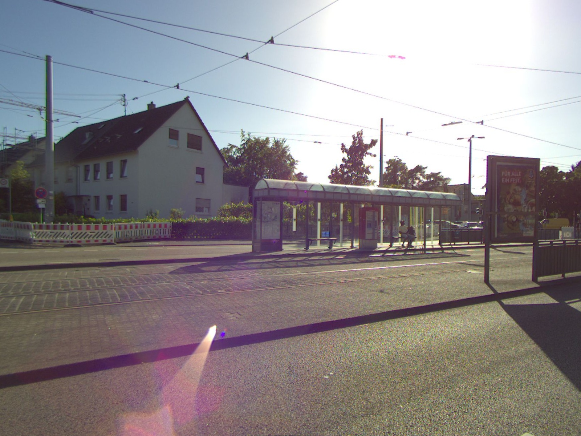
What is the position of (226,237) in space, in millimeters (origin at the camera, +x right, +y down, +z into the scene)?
(-4265, 1253, 23736)

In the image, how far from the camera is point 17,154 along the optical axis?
43832 mm

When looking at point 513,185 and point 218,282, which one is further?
point 513,185

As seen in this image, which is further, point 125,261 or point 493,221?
point 125,261

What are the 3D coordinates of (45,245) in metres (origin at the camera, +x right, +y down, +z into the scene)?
(-11.61, 1.23, 16.80)

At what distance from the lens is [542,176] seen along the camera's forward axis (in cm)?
8044

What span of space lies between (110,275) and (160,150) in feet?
74.4

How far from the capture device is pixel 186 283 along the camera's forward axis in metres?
7.87

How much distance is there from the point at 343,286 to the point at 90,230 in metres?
19.0

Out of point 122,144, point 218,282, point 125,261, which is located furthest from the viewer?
point 122,144

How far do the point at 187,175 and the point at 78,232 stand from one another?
1230 cm

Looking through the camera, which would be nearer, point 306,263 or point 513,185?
point 513,185

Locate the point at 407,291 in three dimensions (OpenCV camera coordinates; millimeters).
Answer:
(2302, 1393, 7032)

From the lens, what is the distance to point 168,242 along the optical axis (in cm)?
1929

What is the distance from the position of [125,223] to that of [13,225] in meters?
5.62

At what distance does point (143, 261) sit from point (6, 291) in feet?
15.0

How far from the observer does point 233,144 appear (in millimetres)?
60140

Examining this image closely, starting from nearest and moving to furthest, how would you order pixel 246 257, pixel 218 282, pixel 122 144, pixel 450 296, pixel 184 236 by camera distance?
pixel 450 296 < pixel 218 282 < pixel 246 257 < pixel 184 236 < pixel 122 144

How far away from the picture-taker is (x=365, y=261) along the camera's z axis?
40.9 ft

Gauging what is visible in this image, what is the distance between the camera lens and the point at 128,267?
1002 cm

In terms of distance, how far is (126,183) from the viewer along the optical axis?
2854cm

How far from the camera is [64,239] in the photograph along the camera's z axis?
17624 mm

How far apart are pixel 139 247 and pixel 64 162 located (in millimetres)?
24750
